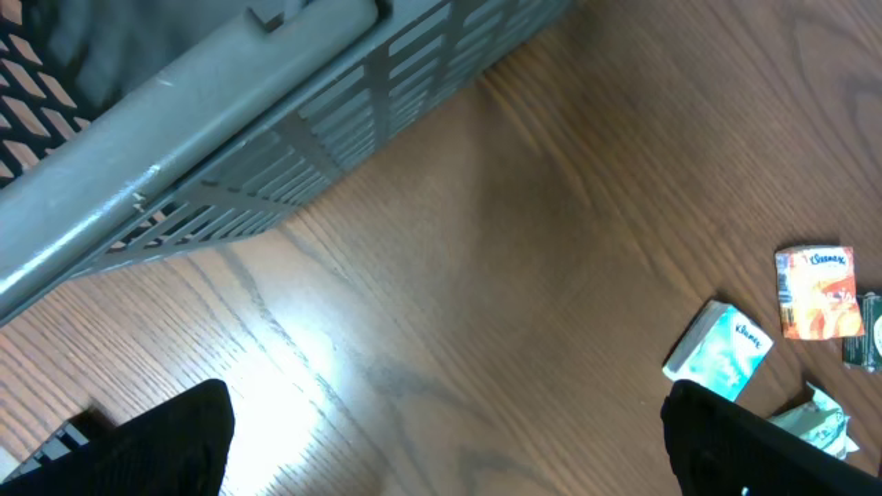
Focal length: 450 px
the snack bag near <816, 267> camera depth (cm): 35.3
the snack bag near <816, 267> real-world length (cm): 7.4
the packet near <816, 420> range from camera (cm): 35.6
